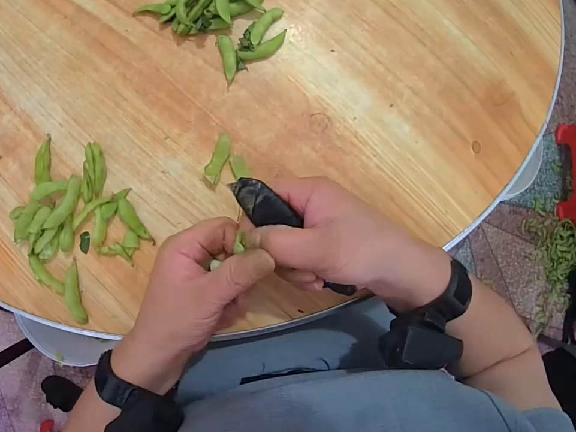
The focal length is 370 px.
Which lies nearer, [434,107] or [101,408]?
[101,408]

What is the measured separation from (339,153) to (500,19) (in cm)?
27.6

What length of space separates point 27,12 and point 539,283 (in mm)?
1622

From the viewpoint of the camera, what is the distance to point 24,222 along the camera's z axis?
0.268 m

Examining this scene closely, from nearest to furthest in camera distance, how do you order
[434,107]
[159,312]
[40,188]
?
[159,312], [40,188], [434,107]

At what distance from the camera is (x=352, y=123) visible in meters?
0.315

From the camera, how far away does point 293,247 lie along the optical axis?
0.214 metres

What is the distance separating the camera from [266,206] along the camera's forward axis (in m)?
0.235

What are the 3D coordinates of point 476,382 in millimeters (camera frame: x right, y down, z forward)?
(168, 146, 267)

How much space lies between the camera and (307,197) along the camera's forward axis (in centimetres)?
23.3

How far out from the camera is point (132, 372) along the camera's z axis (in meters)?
0.231

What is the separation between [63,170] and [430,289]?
0.320m

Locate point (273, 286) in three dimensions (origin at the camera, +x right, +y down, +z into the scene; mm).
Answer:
(-12, 60, 310)

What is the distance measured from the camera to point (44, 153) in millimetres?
274

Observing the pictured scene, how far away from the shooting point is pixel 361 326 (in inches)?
13.96

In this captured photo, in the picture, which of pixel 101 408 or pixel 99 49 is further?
pixel 99 49

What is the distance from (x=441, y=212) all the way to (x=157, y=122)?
271 mm

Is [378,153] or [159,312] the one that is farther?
[378,153]

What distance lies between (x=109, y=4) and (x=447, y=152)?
36.0 centimetres

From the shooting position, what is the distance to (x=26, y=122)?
27.8cm

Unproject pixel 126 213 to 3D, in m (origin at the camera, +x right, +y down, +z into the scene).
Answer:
(-0.134, -0.001, 0.285)

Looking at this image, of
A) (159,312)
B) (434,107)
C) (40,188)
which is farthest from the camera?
(434,107)

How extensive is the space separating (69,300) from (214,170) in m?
0.176
